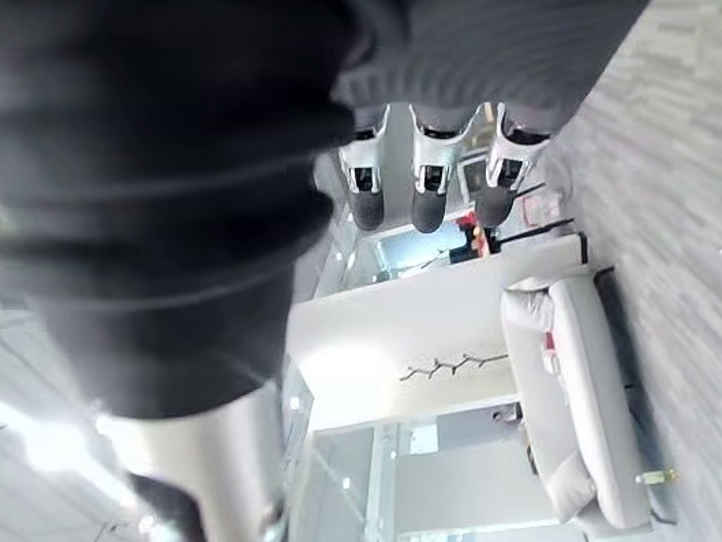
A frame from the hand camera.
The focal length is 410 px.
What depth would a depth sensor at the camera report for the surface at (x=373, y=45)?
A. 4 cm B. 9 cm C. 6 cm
B. 9 cm
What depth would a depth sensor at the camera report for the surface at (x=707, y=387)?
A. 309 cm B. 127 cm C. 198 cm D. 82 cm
B. 127 cm
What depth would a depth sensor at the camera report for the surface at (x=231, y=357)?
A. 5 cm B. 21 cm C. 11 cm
C. 11 cm
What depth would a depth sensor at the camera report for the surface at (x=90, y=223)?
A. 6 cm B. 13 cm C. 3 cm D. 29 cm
A. 6 cm
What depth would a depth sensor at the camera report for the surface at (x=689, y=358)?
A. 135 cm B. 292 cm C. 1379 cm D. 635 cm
A. 135 cm
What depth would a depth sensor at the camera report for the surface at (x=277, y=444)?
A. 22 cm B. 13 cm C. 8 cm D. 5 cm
B. 13 cm
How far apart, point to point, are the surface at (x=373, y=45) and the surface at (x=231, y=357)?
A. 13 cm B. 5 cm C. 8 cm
C. 8 cm
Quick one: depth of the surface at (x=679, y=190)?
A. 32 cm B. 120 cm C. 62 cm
B. 120 cm
